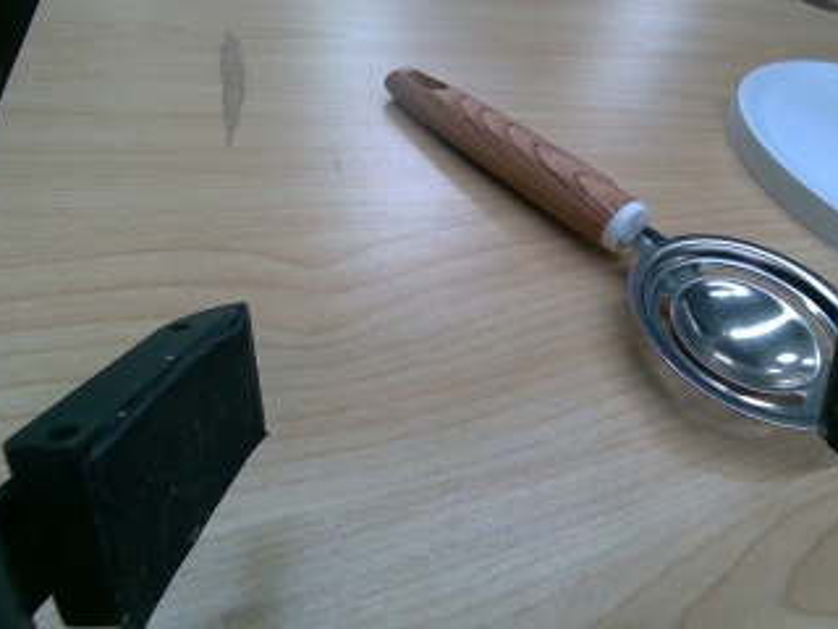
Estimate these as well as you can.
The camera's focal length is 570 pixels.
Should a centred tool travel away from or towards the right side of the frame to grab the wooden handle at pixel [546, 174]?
towards
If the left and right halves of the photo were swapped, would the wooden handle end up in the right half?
no
